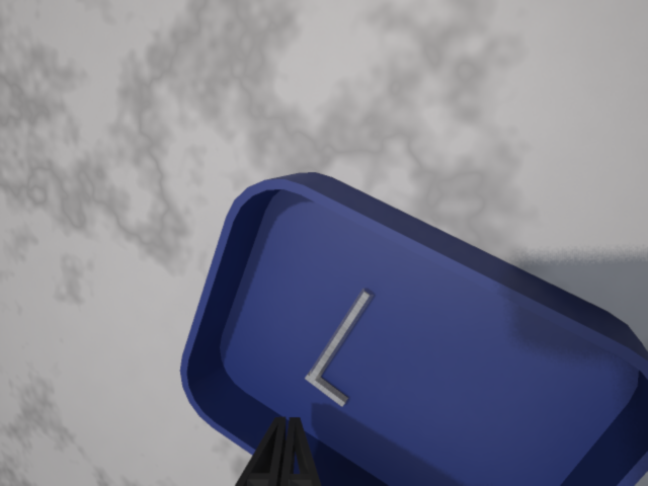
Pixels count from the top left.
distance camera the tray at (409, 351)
149 mm
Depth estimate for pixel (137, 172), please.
177 mm
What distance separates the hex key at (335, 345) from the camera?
154 mm
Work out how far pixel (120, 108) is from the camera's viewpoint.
173 mm
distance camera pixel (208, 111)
159 mm
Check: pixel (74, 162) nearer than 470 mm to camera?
Yes
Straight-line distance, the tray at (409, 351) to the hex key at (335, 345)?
25 mm
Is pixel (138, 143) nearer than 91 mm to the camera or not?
No
